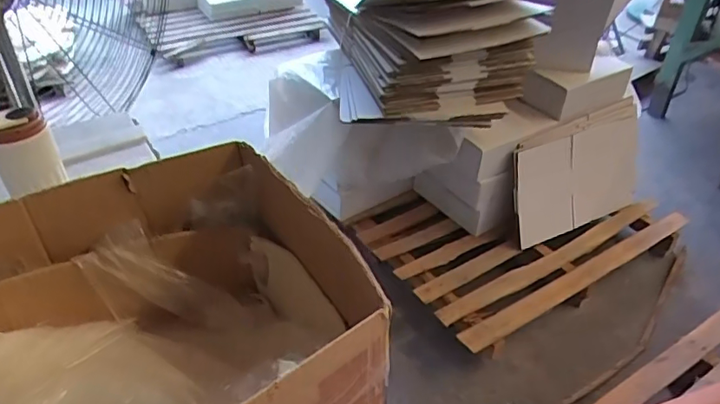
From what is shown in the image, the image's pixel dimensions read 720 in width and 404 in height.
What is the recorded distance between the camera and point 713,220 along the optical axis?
1.82m

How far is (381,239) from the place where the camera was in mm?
1677

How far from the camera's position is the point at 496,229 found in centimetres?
164.4

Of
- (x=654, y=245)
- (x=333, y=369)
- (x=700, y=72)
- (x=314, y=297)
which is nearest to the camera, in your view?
(x=333, y=369)

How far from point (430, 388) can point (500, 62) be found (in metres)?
0.86

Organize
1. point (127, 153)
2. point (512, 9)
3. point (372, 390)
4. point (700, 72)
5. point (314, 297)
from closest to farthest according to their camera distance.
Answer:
1. point (372, 390)
2. point (314, 297)
3. point (127, 153)
4. point (512, 9)
5. point (700, 72)

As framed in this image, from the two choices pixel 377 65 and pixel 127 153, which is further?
pixel 377 65

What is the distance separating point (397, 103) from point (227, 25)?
1.42m

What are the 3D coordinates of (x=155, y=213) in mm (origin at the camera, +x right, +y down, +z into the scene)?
(-207, 12, 550)

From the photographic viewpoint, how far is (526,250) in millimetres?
1612

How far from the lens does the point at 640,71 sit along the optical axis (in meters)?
2.22

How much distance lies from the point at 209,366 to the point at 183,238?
131mm

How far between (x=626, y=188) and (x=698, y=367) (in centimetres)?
59.5

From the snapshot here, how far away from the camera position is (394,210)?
5.643 feet

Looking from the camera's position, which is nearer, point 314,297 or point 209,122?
point 314,297

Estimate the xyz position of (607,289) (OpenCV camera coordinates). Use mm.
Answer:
(722, 257, 1584)

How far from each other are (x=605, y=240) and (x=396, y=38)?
2.979 ft

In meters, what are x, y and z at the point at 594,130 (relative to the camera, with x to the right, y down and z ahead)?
(0.694, -0.212, 1.607)

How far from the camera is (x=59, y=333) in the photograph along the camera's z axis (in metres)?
0.51

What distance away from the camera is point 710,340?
137.5cm

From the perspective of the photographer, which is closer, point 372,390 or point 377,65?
point 372,390

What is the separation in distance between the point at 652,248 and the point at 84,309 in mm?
1606

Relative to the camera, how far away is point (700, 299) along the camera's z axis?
5.225ft
